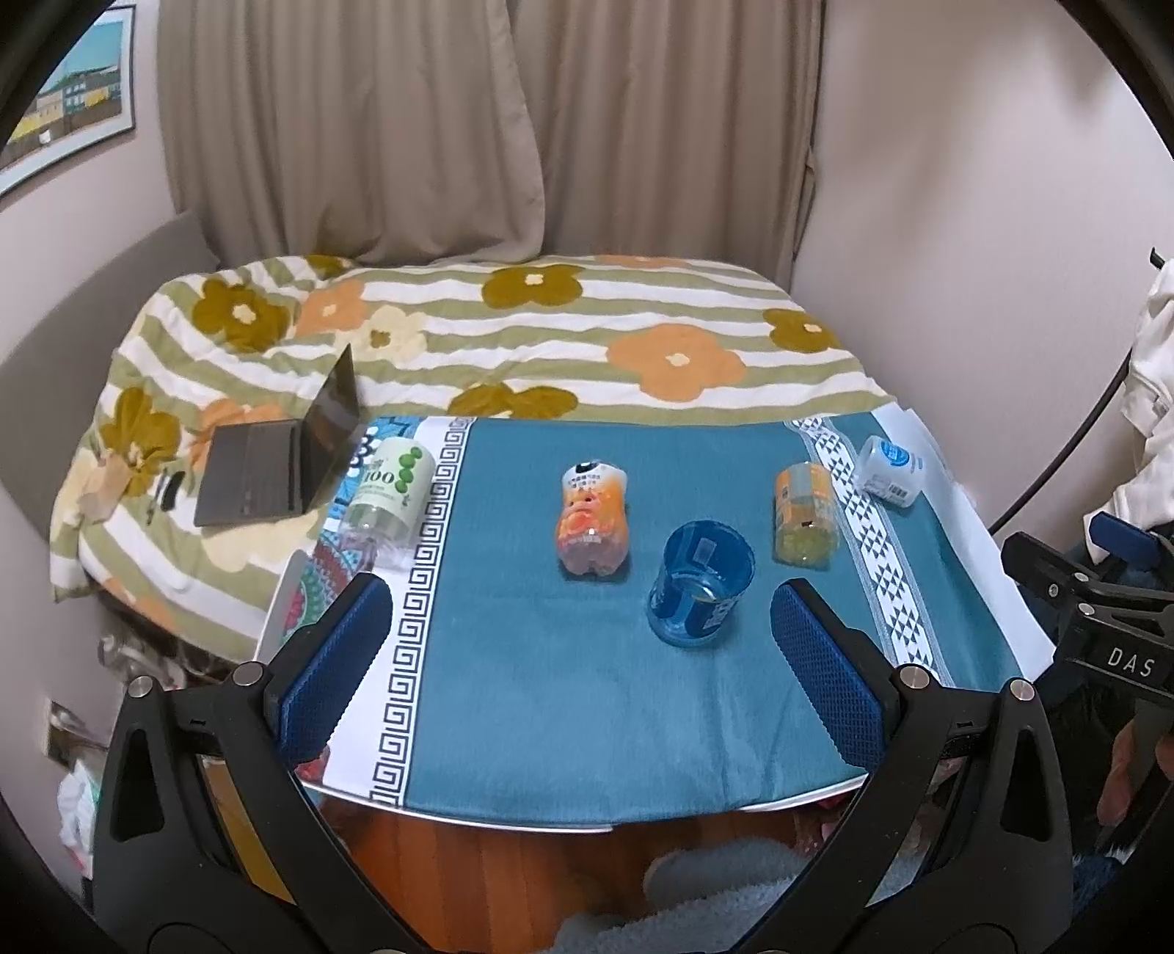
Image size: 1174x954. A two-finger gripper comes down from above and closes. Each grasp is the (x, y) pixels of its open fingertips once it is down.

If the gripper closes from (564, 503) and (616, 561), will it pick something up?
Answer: No

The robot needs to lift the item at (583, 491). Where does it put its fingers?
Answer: [[547, 521], [635, 522]]

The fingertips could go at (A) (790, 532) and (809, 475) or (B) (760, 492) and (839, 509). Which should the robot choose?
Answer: B

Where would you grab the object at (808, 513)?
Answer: [[758, 512], [843, 534]]

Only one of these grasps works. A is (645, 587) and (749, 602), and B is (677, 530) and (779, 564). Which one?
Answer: A

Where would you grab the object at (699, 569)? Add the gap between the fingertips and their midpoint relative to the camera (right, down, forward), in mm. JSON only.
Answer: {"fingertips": [[647, 556], [753, 604]], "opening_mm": 87, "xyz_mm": [84, 95, 311]}

